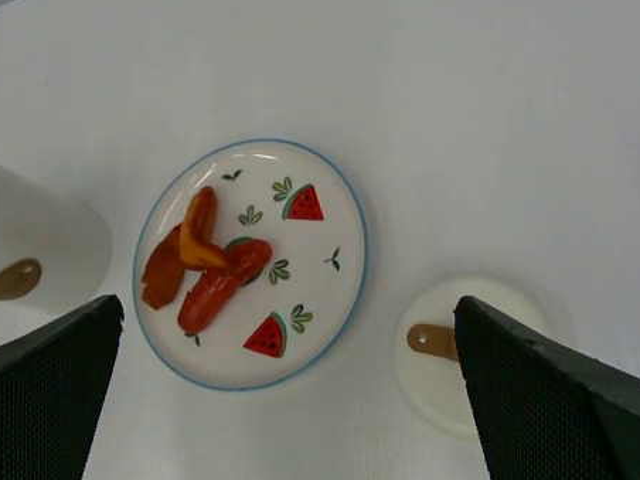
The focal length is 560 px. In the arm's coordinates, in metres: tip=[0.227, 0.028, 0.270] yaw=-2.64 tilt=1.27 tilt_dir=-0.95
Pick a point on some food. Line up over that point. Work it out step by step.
Food: at (163, 275)
Where the gripper would land: (422, 385)
Offset right in the image ~ -0.203 m
Offset up in the image ~ 0.095 m
Image right, in the arm's axes = (cos(yaw), sin(yaw)) = (cos(-2.64), sin(-2.64)) = (-0.877, -0.481)
Image up, in the arm's axes = (-sin(yaw), cos(yaw)) = (0.481, -0.877)
Move = offset right * image right + offset up * image up = -0.203 * (-0.877, -0.481) + 0.095 * (0.481, -0.877) = (0.224, 0.014) m
Goal = tip + move = (0.227, 0.028) + (0.224, 0.014) = (0.451, 0.042) m
Distance to move = sqrt(0.224**2 + 0.014**2) = 0.224 m
Already lined up (within 0.02 m)? 0.224 >= 0.02, so no
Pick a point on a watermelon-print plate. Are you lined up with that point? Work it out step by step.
Watermelon-print plate: at (283, 193)
Where the gripper would land: (422, 385)
Offset right in the image ~ -0.102 m
Offset up in the image ~ 0.159 m
Image right, in the arm's axes = (cos(yaw), sin(yaw)) = (cos(-2.64), sin(-2.64)) = (-0.877, -0.481)
Image up, in the arm's axes = (-sin(yaw), cos(yaw)) = (0.481, -0.877)
Move = offset right * image right + offset up * image up = -0.102 * (-0.877, -0.481) + 0.159 * (0.481, -0.877) = (0.166, -0.090) m
Goal = tip + move = (0.227, 0.028) + (0.166, -0.090) = (0.393, -0.062) m
Distance to move = sqrt(0.166**2 + (-0.090)**2) = 0.189 m
Lined up (within 0.02 m)? 0.189 >= 0.02, so no
